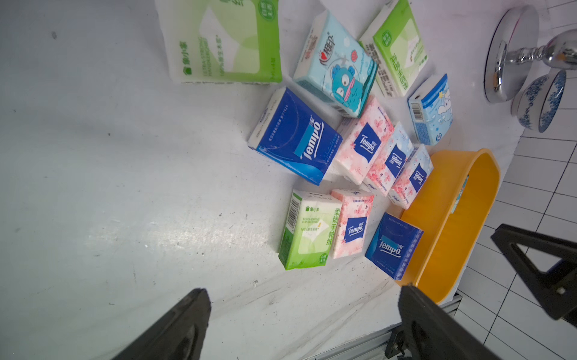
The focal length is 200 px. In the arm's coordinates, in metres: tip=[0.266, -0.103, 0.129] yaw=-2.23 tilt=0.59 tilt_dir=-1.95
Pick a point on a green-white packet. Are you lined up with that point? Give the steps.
Green-white packet: at (221, 35)
Going straight down, the gripper lands at: (229, 205)
Error right in the image ≈ -0.001 m
Error up in the image ≈ 0.118 m
Image right, in the arm's axes = (cos(yaw), sin(yaw)) = (cos(-2.23), sin(-2.23)) = (-0.612, -0.790)
Image up, in the arm's axes = (-sin(yaw), cos(yaw)) = (0.790, -0.612)
Move = error right * image right + error up * image up = -0.001 * (-0.612, -0.790) + 0.118 * (0.790, -0.612) = (0.094, -0.071) m
New position = tip + move = (0.266, -0.103) + (0.094, -0.071) = (0.360, -0.174) m
Length of the move = sqrt(0.094^2 + (-0.071)^2) = 0.118 m
Lined up (within 0.02 m)? 0.118 >= 0.02, so no
